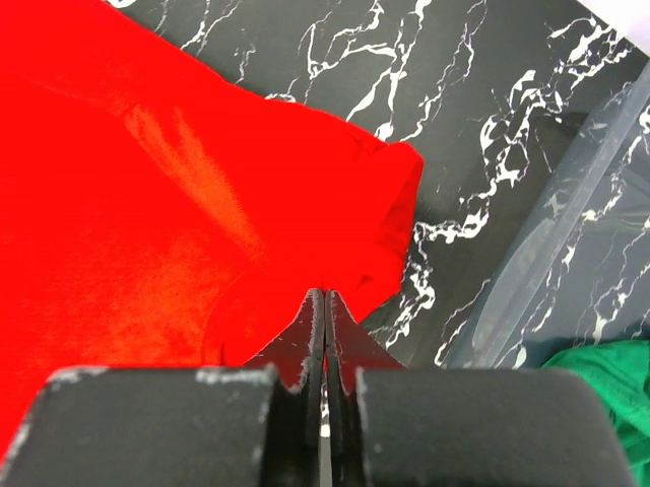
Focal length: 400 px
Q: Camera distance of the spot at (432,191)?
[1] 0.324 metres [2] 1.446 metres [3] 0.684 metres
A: [1]
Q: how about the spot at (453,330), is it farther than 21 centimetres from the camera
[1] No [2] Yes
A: [2]
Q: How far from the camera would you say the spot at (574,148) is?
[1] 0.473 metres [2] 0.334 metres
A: [2]
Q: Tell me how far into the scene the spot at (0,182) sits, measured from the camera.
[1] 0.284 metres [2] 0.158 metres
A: [1]
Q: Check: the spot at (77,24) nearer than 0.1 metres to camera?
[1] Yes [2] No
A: [2]
